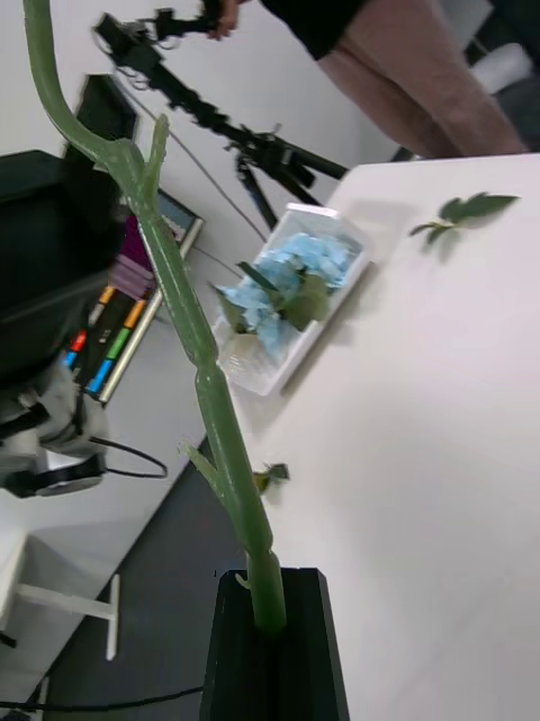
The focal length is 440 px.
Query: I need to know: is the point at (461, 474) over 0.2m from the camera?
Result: yes
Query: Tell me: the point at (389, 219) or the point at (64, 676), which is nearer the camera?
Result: the point at (389, 219)
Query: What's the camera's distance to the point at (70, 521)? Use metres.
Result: 2.881m
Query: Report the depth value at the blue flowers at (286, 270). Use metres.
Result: 0.830m
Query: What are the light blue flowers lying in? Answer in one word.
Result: Tray
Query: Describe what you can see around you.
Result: My gripper is holding a long green stem over a white table. On the table there is a white tray with light blue flowers and green leaves, and a loose leafy sprig lies nearby. In the background are a black tripod, part of a person and some dark equipment.
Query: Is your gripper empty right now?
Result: No, it is holding a green stem.
